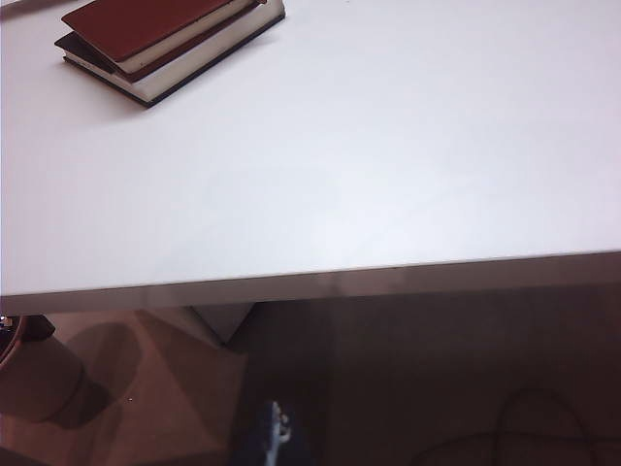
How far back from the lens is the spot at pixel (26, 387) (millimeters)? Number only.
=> 1030
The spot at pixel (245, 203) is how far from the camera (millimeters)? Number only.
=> 282
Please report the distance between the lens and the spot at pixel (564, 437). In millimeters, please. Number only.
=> 803
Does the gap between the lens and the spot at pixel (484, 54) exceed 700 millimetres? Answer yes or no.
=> no
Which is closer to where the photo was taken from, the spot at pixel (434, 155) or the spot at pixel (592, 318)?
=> spot at pixel (434, 155)
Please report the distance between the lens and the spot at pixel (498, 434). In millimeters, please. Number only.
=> 833
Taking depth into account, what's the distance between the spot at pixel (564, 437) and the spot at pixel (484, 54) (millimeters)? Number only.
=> 770
